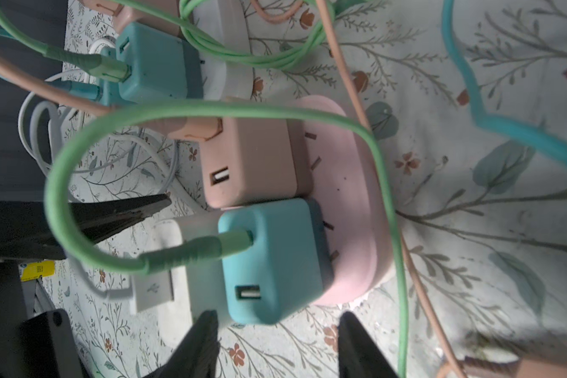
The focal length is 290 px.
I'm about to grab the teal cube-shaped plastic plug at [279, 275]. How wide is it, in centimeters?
4.6 cm
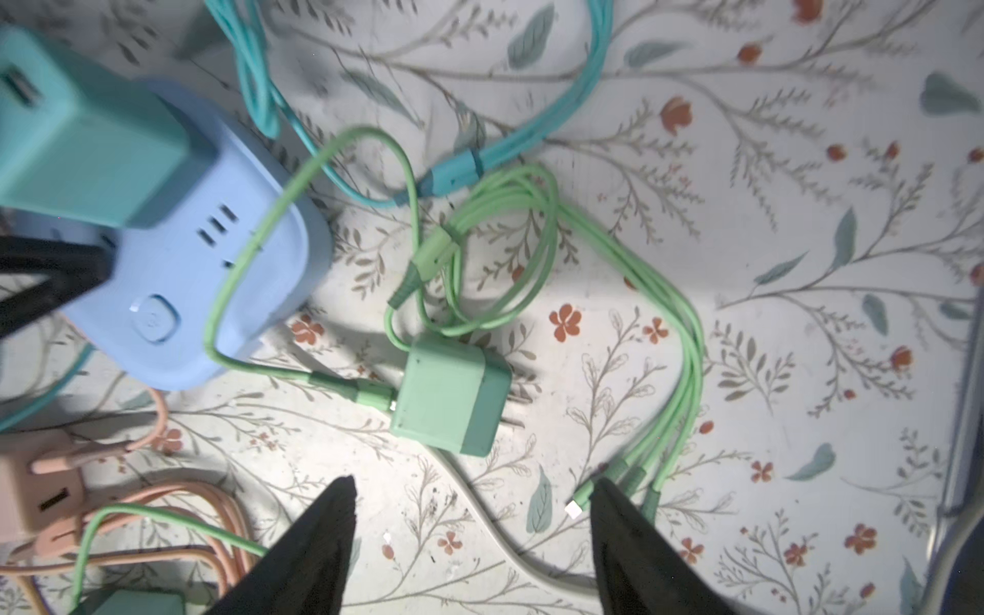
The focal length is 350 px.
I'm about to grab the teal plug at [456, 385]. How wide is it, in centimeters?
4.4 cm
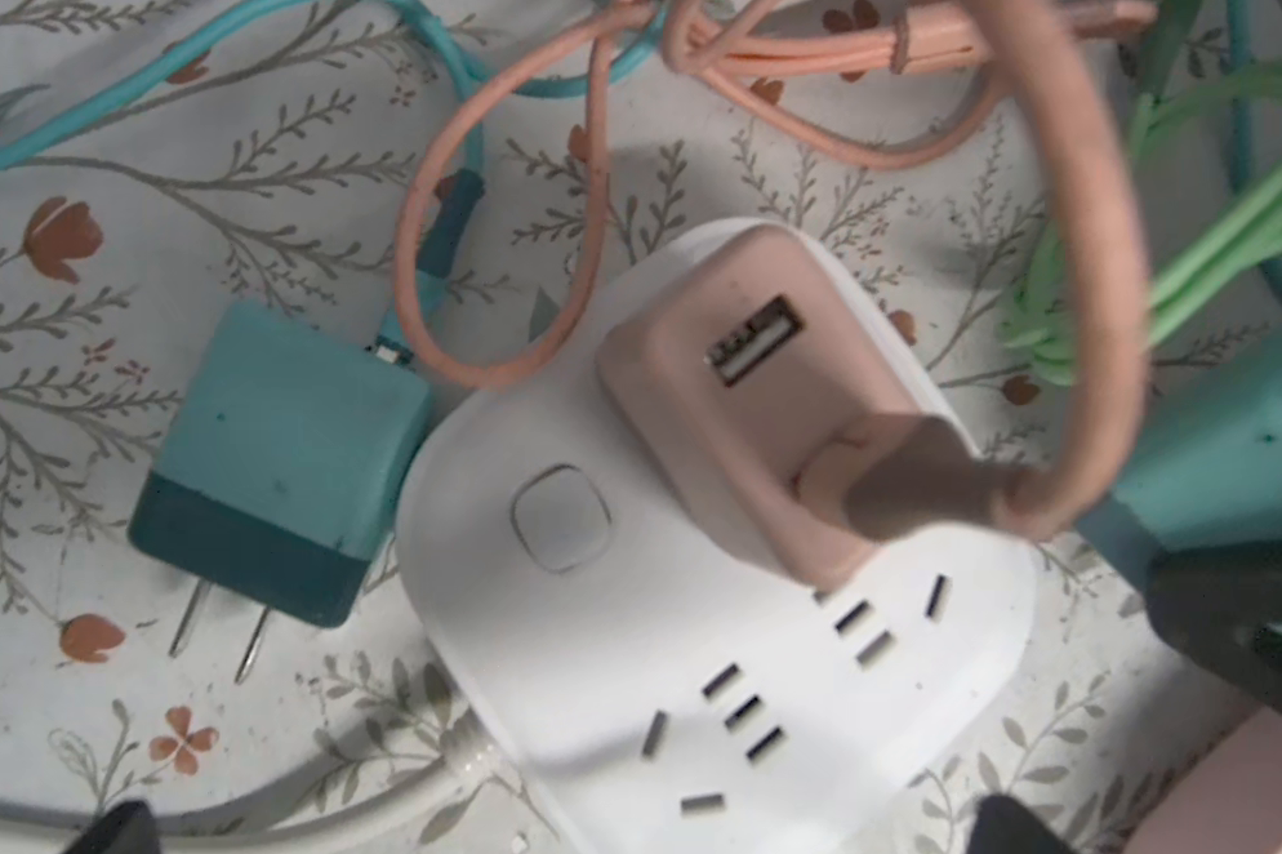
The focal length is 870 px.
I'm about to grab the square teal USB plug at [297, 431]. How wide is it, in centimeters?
4.0 cm
